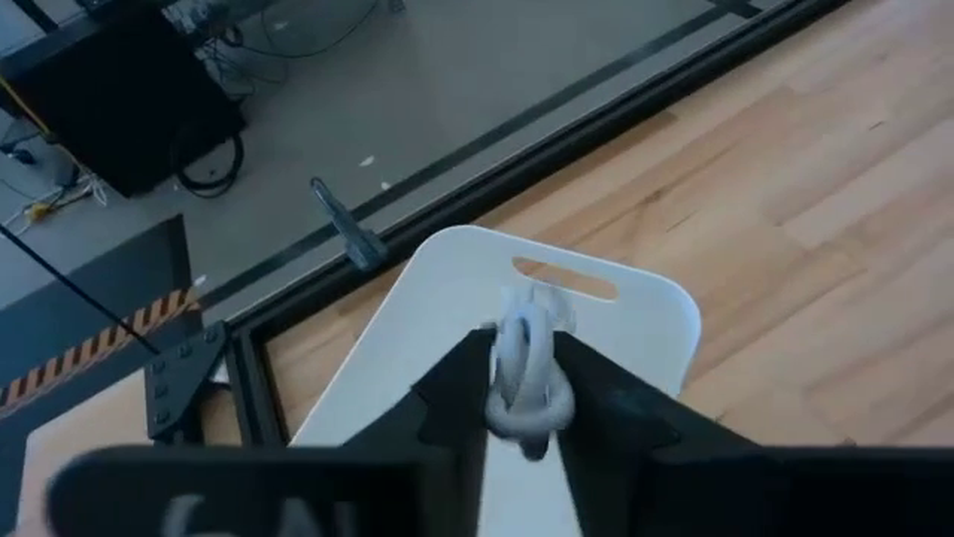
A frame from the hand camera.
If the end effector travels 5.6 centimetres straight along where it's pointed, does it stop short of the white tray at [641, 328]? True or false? true
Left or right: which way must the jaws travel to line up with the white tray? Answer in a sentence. Compared with the jaws, the white tray is off to the right.
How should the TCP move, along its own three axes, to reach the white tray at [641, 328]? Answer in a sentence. In the end effector's own frame, reaching the white tray at [641, 328] takes a move of 6.8 centimetres right, 5.0 centimetres down and 11.6 centimetres forward.
